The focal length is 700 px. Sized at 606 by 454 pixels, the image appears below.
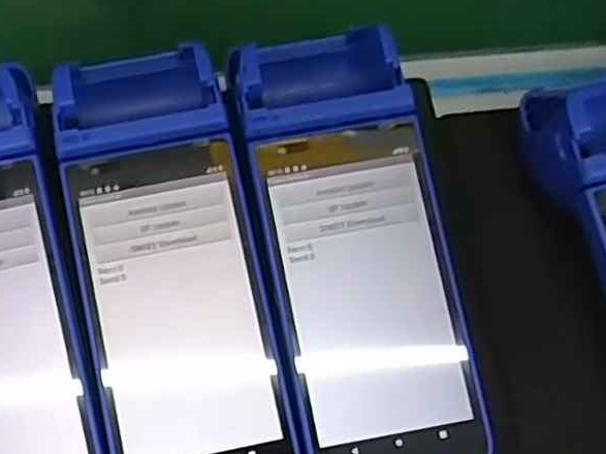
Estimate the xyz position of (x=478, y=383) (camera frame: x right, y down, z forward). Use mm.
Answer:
(76, 69, 308)

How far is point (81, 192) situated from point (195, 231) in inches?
2.17

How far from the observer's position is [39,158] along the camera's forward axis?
32.2 cm

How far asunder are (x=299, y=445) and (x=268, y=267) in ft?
0.263

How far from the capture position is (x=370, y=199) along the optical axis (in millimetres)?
331

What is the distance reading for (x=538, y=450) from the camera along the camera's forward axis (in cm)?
33.0

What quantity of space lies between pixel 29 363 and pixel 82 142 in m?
0.103

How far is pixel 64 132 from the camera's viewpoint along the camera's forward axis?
0.320 metres

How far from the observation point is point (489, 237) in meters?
0.385

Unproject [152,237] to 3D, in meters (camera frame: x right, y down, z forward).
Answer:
(-0.069, 0.006, 0.317)

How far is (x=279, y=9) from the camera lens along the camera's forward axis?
960 mm

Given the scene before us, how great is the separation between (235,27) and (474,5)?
585 mm

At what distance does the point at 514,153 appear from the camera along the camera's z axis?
1.302 ft

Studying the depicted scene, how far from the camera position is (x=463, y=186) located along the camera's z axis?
0.395 meters

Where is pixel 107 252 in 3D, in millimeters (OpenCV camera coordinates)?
(-88, 12, 312)

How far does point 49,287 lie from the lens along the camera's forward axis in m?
0.305

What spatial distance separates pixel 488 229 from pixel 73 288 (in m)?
0.217
